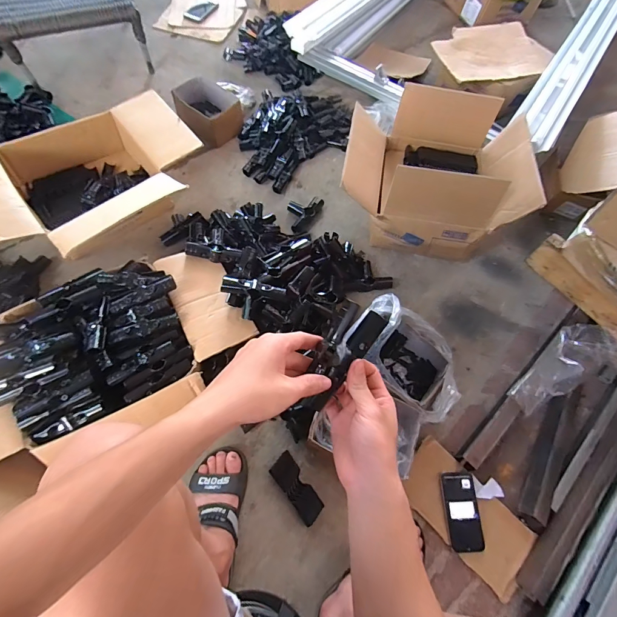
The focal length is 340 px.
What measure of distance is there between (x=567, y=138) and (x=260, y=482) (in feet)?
4.84

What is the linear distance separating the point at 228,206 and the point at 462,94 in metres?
0.73

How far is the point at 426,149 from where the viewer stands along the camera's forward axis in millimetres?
1051

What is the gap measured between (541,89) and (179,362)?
135.1cm

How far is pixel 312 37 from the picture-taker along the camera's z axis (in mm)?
1126

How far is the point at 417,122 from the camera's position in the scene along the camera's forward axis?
1.00 metres

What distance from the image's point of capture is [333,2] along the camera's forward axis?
120.6cm

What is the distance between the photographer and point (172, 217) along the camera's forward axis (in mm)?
966

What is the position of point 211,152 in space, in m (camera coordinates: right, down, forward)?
(-0.320, -0.514, 1.124)

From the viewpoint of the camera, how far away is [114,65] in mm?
1415

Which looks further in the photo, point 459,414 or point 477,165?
point 477,165

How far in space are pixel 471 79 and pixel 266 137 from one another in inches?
29.59

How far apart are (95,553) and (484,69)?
163.9 cm

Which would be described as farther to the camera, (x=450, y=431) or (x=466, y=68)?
(x=466, y=68)

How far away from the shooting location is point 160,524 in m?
0.36

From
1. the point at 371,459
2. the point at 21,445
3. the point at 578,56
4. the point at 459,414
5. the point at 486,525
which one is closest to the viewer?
the point at 371,459

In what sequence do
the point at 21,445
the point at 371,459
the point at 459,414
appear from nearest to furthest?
1. the point at 371,459
2. the point at 21,445
3. the point at 459,414

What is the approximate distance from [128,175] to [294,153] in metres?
0.50

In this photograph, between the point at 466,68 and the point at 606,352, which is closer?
the point at 606,352

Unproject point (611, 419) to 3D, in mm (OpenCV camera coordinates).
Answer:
(722, 264, 815)

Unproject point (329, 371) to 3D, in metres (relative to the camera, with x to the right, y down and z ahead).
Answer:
(0.024, 0.072, 0.391)

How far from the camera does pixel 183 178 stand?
107.4 centimetres

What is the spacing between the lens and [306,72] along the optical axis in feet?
4.29
